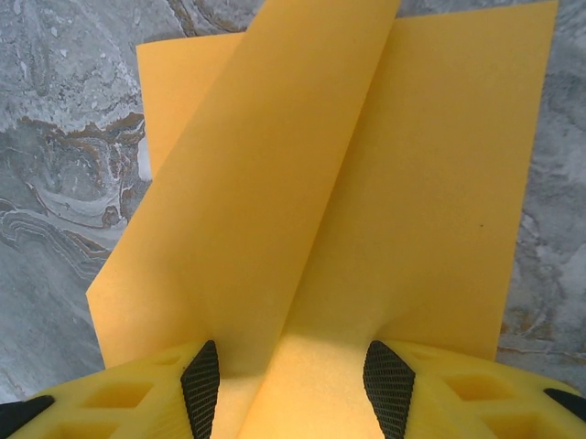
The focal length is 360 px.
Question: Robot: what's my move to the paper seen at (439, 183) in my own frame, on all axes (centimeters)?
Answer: right by 2.9, then up by 4.8, then back by 0.1

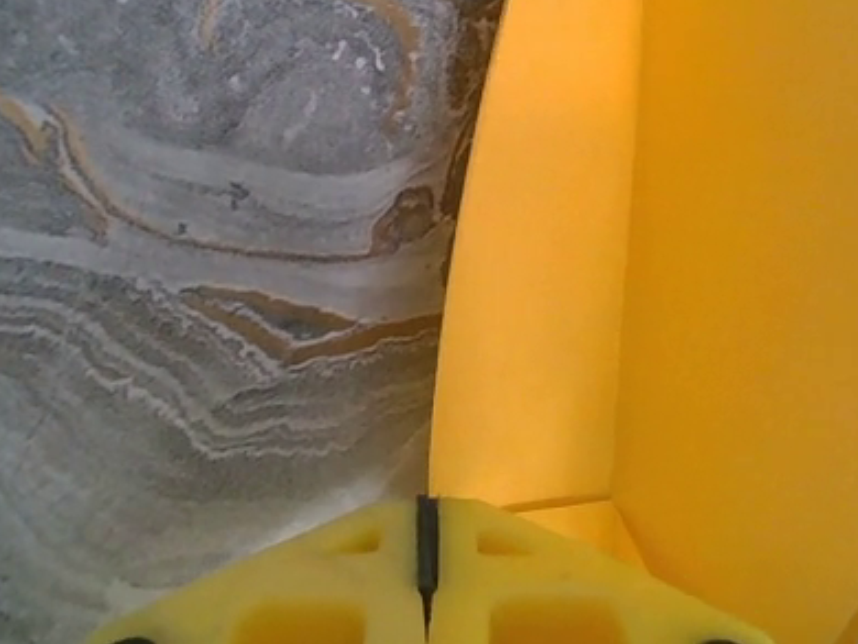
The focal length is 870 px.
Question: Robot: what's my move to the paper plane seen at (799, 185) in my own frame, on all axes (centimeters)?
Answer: right by 4.6, then up by 3.1, then forward by 3.0

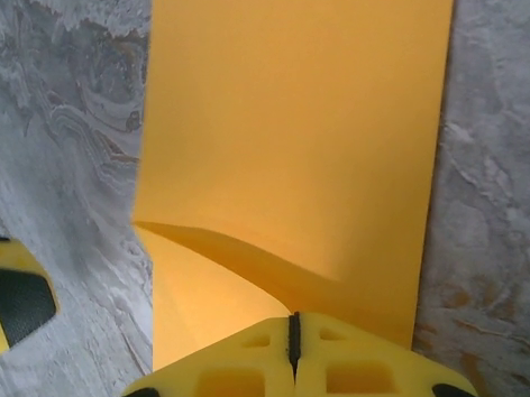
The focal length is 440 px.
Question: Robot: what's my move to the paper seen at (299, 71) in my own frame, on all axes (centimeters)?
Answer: right by 0.1, then up by 5.0, then forward by 3.3

